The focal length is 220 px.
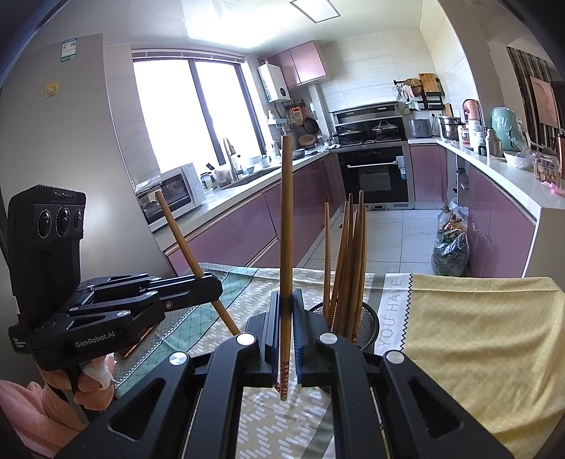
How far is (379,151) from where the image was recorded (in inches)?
79.98

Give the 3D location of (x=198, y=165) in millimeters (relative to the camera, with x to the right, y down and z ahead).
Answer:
(-729, -675, 1671)

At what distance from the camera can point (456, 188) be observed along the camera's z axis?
4.467 feet

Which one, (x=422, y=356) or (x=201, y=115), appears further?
(x=201, y=115)

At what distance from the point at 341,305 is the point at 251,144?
244.9 cm

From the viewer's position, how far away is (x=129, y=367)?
1.050 ft

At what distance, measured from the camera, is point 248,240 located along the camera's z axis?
3.983 feet

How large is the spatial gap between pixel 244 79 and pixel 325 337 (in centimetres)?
283.9

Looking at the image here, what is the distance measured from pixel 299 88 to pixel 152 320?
3.201m

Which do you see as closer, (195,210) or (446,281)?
(446,281)

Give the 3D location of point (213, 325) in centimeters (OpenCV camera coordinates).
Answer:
(-14.1, 16.4, 40.4)

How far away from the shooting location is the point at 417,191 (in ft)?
6.693

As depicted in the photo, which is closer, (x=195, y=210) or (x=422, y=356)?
(x=422, y=356)

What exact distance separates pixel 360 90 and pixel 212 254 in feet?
8.789

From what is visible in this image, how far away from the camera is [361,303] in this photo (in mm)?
225

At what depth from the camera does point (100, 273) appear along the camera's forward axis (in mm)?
482

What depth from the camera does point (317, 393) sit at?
0.231m

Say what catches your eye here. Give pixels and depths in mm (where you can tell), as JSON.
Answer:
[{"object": "wide window", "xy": [198, 115]}, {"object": "ceiling panel light", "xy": [313, 7]}, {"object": "white counter", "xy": [226, 201], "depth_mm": 1072}]
